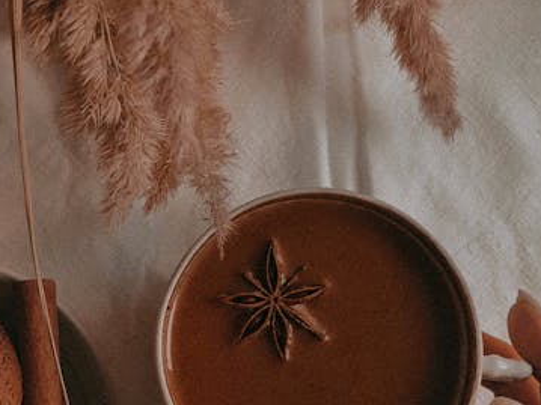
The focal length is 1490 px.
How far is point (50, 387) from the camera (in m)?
0.441
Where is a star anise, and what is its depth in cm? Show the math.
Pixel: (276, 304)
Endpoints: (268, 241), (287, 359)
Apparent size = √((287 − 268)² + (359 − 241)²) = 120 px
Physical size ≈ 3.3 cm
Depth = focal length × physical size ÷ apparent size = 1490 × 3.3 ÷ 120 = 41.0 cm
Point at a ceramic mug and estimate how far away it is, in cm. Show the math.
Pixel: (321, 351)
Endpoints: (161, 306), (487, 399)
Apparent size = √((487 − 161)² + (399 − 306)²) = 339 px
Physical size ≈ 9.6 cm
Depth = focal length × physical size ÷ apparent size = 1490 × 9.6 ÷ 339 = 42.2 cm
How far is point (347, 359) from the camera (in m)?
0.421
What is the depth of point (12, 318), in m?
0.451
